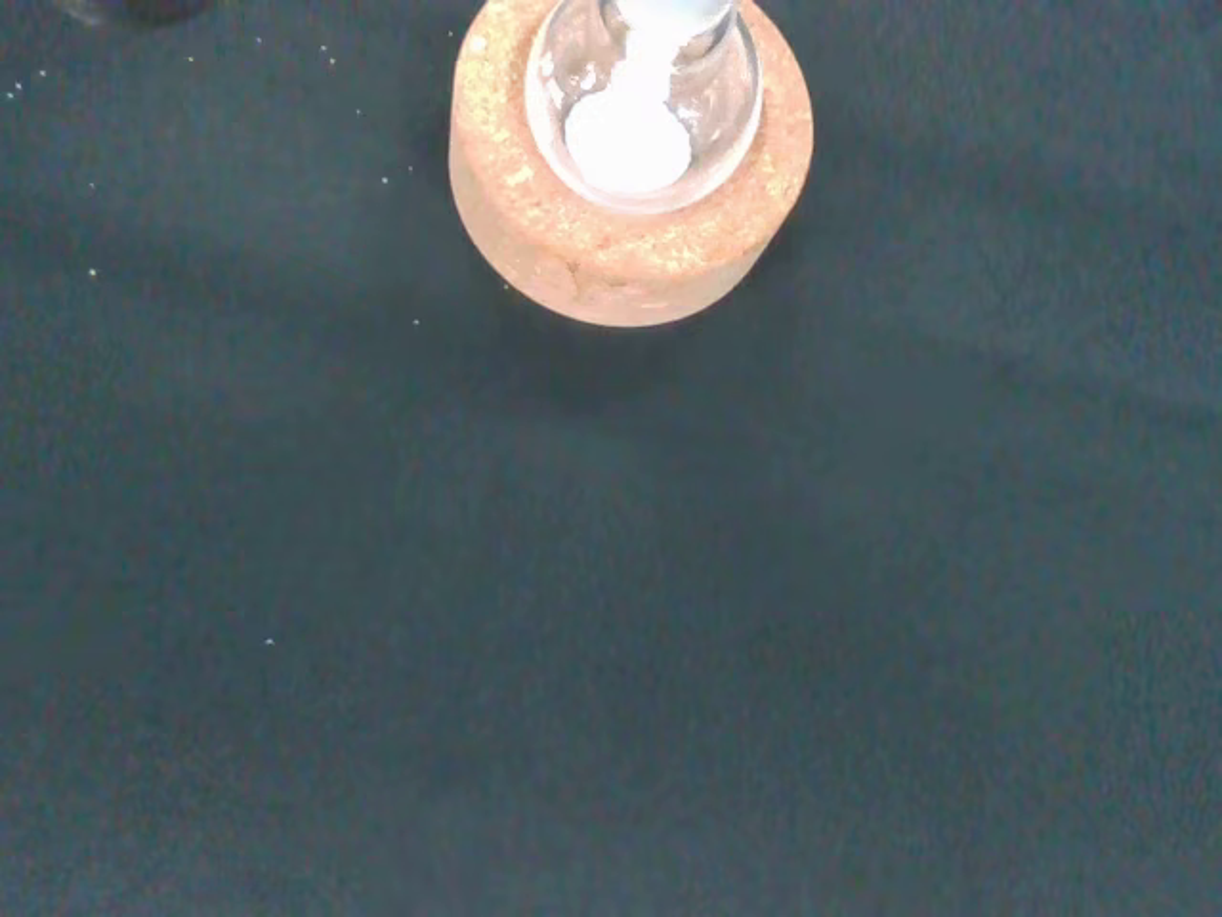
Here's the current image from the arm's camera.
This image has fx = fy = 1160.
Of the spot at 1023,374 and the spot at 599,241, the spot at 599,241 is higher.
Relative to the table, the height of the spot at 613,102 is 4 centimetres.
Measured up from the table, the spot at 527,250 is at 2 centimetres.
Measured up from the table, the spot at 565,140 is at 3 centimetres.
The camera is 25 centimetres above the table.
